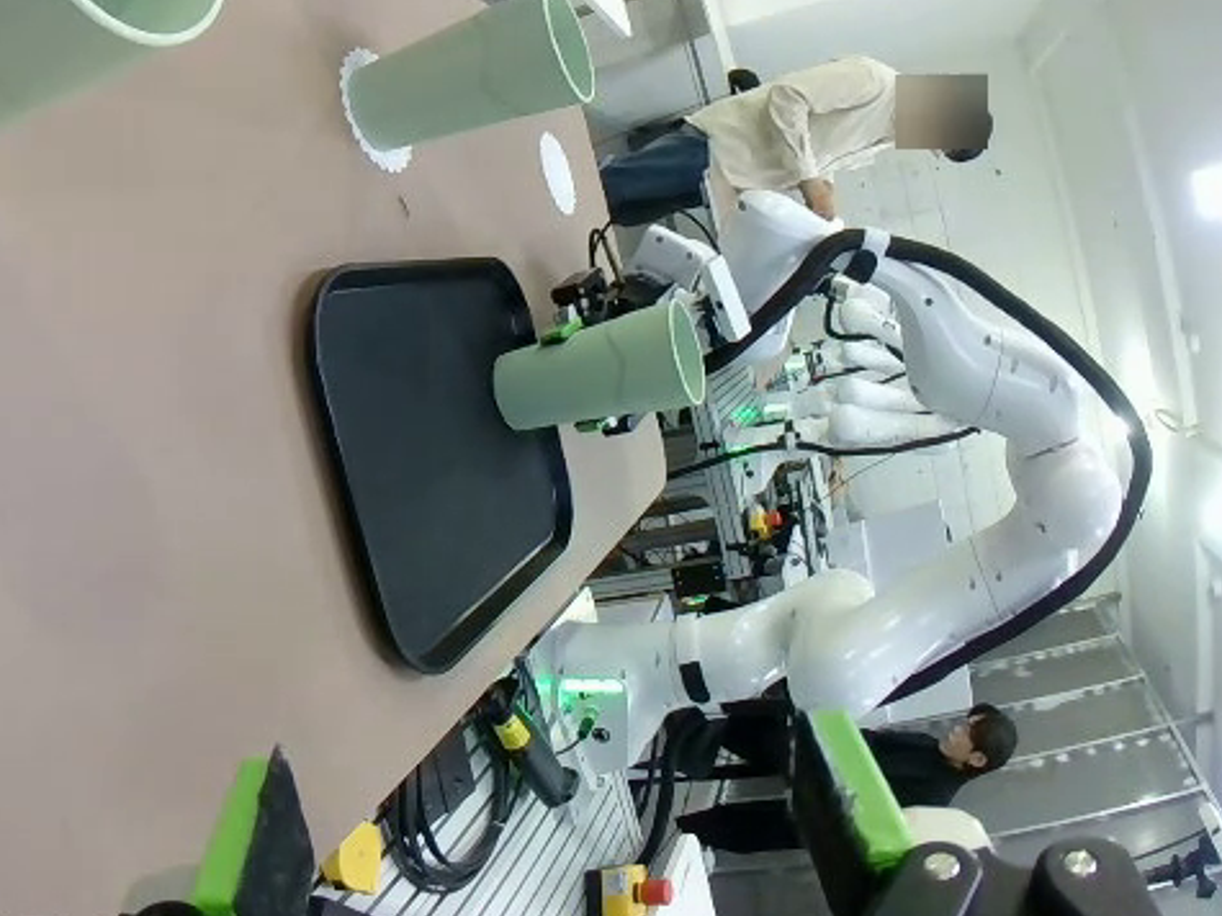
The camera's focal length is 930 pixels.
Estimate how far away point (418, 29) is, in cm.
74.7
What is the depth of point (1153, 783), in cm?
299.3
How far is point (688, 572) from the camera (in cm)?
254.1
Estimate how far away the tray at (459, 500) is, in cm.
65.6
